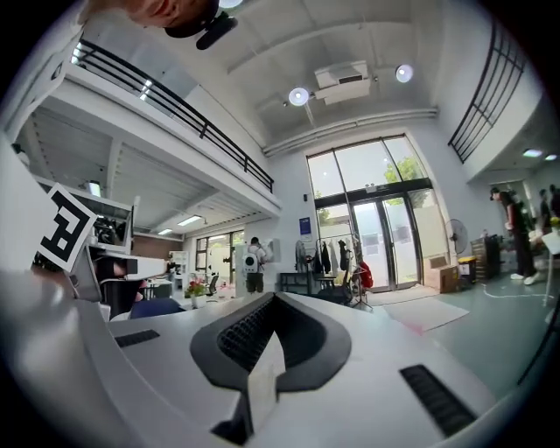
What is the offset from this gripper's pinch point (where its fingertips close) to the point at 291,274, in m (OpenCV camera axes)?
(0.409, 1.086, 3.148)

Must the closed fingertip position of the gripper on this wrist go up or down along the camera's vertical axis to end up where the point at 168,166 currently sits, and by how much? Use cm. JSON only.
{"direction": "up", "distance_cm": 115.2}

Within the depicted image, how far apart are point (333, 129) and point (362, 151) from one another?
1.175 m

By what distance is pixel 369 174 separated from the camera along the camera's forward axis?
3.290 meters

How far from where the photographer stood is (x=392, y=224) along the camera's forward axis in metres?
2.826

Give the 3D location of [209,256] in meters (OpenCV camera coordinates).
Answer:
(-2.941, 1.216, 5.482)

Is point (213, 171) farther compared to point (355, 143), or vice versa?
point (355, 143)

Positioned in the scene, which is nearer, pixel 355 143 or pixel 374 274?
pixel 374 274

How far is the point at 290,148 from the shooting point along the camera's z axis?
4.123 metres

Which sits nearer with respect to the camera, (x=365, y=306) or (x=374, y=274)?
(x=365, y=306)

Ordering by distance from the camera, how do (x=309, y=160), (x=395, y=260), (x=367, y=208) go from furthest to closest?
1. (x=309, y=160)
2. (x=367, y=208)
3. (x=395, y=260)

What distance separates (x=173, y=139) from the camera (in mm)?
1315

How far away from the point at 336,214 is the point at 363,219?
750 mm

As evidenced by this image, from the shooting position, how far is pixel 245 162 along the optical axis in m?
3.095

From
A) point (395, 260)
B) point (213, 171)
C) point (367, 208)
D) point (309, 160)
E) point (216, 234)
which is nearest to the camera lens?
point (213, 171)

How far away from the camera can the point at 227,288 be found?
4.471 m

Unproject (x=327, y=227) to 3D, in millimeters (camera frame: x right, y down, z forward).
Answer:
(1434, -64, 3539)

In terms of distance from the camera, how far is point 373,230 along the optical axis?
3029 mm

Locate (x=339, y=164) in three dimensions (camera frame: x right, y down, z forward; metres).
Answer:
(2.041, -2.059, 3.757)

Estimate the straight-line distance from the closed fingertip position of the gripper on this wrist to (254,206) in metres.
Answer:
3.187

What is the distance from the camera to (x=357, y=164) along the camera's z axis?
3515 mm

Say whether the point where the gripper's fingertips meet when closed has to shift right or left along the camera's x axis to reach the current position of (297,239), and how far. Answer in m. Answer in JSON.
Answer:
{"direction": "right", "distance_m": 0.588}

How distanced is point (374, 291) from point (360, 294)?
1.144 metres

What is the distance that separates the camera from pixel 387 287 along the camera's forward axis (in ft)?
8.434

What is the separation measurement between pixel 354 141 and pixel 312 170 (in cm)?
178.2

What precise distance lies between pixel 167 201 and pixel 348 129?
18.743 feet

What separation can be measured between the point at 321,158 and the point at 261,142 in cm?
214.9
